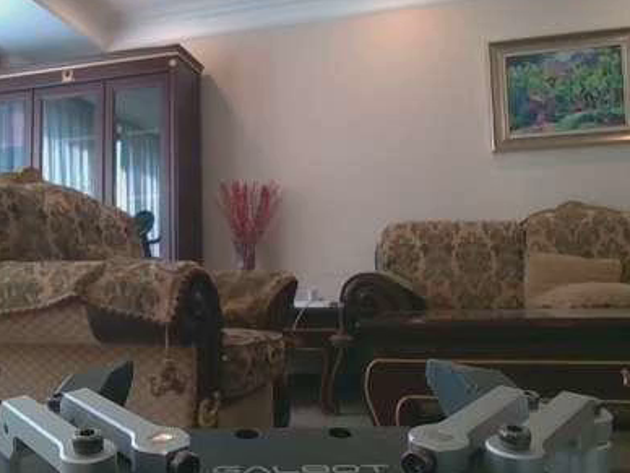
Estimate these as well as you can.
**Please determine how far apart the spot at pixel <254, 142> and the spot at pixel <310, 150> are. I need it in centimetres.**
35.3 centimetres

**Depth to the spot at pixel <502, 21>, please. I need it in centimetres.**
363.2 centimetres

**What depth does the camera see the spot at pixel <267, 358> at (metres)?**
1.968 metres

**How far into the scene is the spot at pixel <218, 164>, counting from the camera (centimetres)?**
386.1 centimetres

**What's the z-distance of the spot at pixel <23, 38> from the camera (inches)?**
151.5 inches

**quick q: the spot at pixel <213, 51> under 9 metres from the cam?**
yes

